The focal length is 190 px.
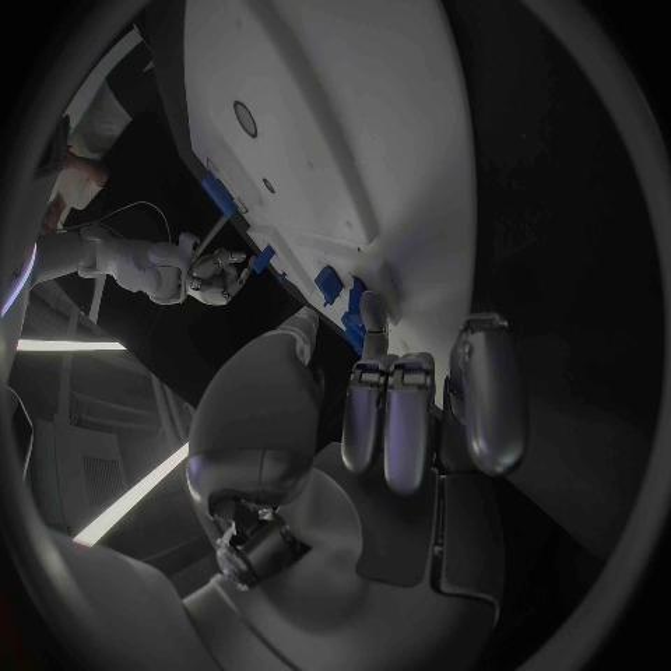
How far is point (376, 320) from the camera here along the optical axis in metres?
0.13

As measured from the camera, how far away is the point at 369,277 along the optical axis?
124 millimetres

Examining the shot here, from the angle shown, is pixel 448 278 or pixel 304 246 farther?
pixel 304 246

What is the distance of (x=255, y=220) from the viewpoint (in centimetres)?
26.9

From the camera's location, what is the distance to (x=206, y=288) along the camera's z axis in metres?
0.37

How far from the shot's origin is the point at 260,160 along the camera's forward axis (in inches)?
4.10

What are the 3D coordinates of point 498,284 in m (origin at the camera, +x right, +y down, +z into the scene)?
(0.071, -0.019, 0.066)

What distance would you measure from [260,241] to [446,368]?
0.987 ft

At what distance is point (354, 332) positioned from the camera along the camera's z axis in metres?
0.25

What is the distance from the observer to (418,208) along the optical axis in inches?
2.69

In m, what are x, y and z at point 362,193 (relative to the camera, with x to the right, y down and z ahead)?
(0.011, -0.055, 0.081)

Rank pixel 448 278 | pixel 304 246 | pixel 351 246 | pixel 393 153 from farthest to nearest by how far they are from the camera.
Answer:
pixel 304 246 > pixel 351 246 > pixel 448 278 > pixel 393 153

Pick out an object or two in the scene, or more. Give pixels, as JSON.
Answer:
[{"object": "short blue peg", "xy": [357, 322]}]

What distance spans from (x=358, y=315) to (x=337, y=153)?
9.0 centimetres

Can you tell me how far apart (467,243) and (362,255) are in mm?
71

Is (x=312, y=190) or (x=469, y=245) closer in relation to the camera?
(x=469, y=245)

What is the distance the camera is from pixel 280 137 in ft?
0.24

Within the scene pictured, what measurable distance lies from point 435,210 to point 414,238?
1.9cm
